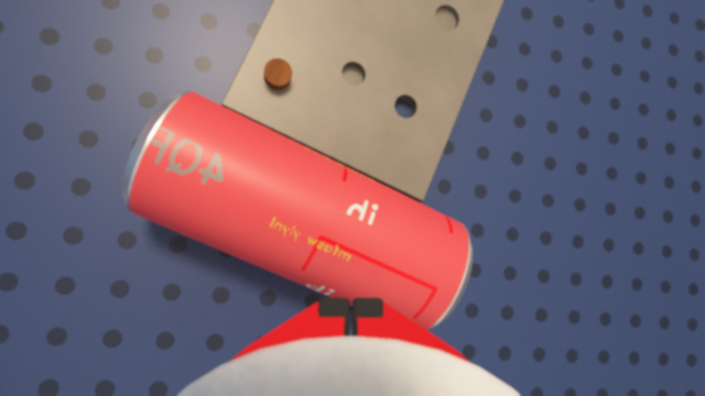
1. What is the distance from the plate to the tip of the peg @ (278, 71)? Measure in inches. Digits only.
0.3
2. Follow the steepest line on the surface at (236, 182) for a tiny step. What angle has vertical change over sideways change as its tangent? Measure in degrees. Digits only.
2
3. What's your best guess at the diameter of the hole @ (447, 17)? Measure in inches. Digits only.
0.6
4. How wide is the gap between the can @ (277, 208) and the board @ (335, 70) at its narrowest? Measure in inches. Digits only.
0.4
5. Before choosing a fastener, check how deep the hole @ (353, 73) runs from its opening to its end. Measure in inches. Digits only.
0.2
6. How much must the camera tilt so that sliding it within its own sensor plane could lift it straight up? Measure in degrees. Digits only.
76
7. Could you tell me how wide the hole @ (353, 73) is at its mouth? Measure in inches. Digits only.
0.5
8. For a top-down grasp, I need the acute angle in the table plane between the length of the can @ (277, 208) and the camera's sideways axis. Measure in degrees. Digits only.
24
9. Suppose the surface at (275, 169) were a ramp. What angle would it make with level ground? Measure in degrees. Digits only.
20
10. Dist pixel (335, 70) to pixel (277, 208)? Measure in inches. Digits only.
3.5
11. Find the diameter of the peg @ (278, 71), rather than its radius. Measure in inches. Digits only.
0.5
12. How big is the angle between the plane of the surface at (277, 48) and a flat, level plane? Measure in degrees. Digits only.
0
